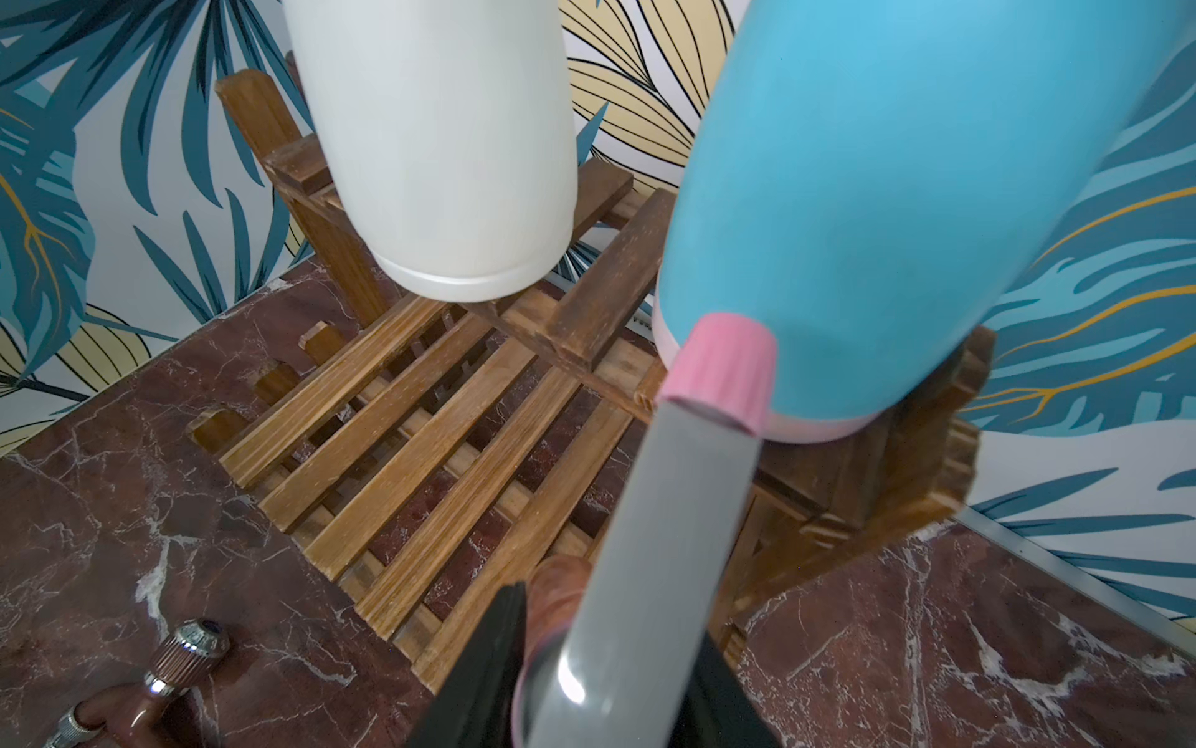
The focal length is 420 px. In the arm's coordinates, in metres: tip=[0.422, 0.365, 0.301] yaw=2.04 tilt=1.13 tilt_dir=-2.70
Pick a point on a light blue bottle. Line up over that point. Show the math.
Light blue bottle: pixel (907, 133)
Where the gripper would land: (590, 607)
Offset right in the image ≈ 0.047 m
Offset up in the image ≈ 0.050 m
Image right, in the arm's axes = (cos(yaw), sin(yaw)) = (cos(2.04), sin(2.04)) = (-0.452, 0.892)
Image up, in the arm's axes = (-sin(yaw), cos(yaw)) = (-0.892, -0.452)
Move = offset right × image right + offset up × image up = 0.047 × (-0.452, 0.892) + 0.050 × (-0.892, -0.452) = (-0.066, 0.019) m
New position = tip + move = (0.422, 0.365) + (-0.066, 0.019) = (0.356, 0.384) m
Distance to move = √((-0.066)² + 0.019²) = 0.069 m
Lined up to begin with (within 0.02 m)? 0.069 ≥ 0.02, so no
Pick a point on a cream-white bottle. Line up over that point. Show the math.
Cream-white bottle: pixel (433, 81)
Where the gripper would land: (590, 607)
Offset right in the image ≈ -0.042 m
Offset up in the image ≈ 0.096 m
Image right, in the arm's axes = (cos(yaw), sin(yaw)) = (cos(2.04), sin(2.04)) = (-0.452, 0.892)
Image up, in the arm's axes = (-sin(yaw), cos(yaw)) = (-0.892, -0.452)
Move = offset right × image right + offset up × image up = -0.042 × (-0.452, 0.892) + 0.096 × (-0.892, -0.452) = (-0.067, -0.081) m
New position = tip + move = (0.422, 0.365) + (-0.067, -0.081) = (0.355, 0.284) m
Distance to move = √((-0.067)² + (-0.081)²) = 0.105 m
Lined up to begin with (within 0.02 m)? 0.105 ≥ 0.02, so no
